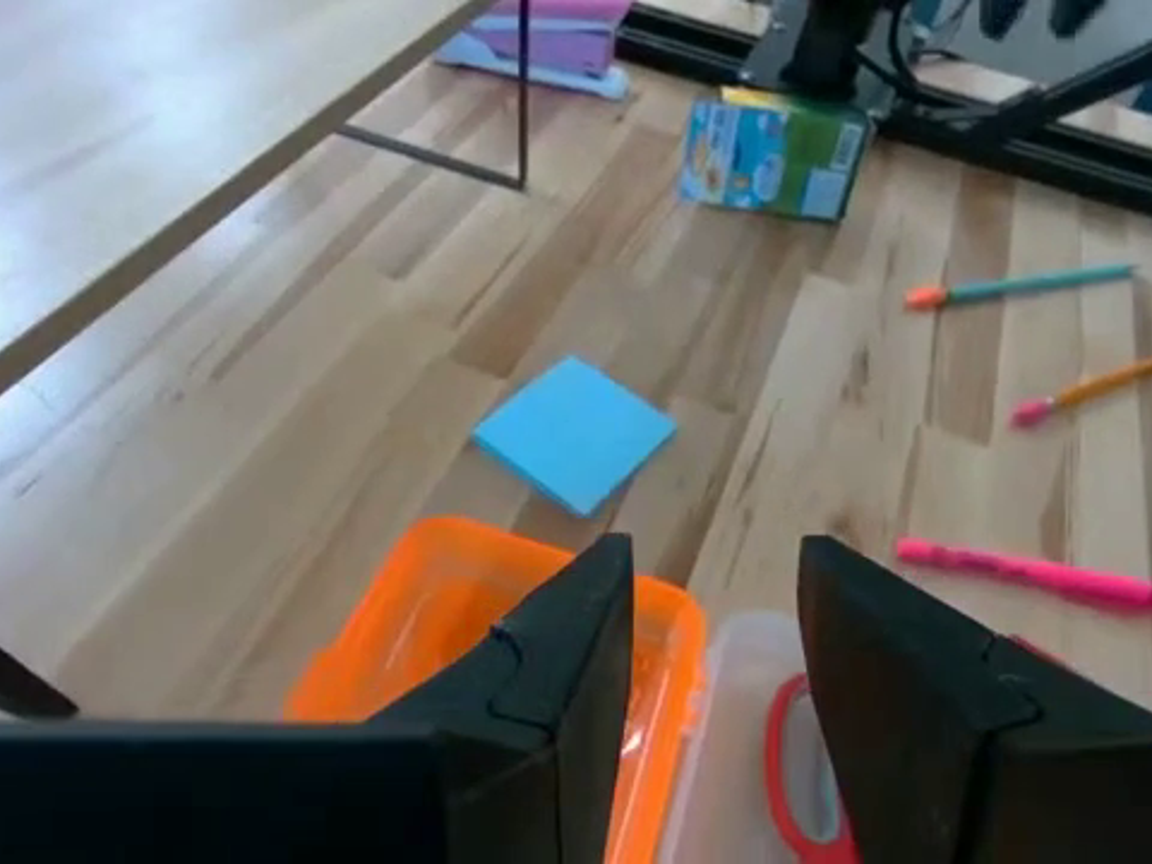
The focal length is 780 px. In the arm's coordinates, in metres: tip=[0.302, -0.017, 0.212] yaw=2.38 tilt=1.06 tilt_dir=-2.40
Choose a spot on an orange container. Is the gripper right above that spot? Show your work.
Orange container: at (450, 630)
Where the gripper would land: below the picture
Gap right in the picture ≈ -0.075 m
Gap up in the picture ≈ 0.098 m
Picture right, in the arm's axes = (cos(yaw), sin(yaw)) = (cos(2.38), sin(2.38)) = (-0.724, 0.690)
Picture up, in the arm's axes = (-sin(yaw), cos(yaw)) = (-0.690, -0.724)
Move = gap right × picture right + gap up × picture up = -0.075 × (-0.724, 0.690) + 0.098 × (-0.690, -0.724) = (-0.013, -0.123) m
New position = tip + move = (0.302, -0.017) + (-0.013, -0.123) = (0.289, -0.140) m
Length of the move = √((-0.013)² + (-0.123)²) = 0.124 m
Lined up (within 0.02 m)? 0.124 ≥ 0.02, so no
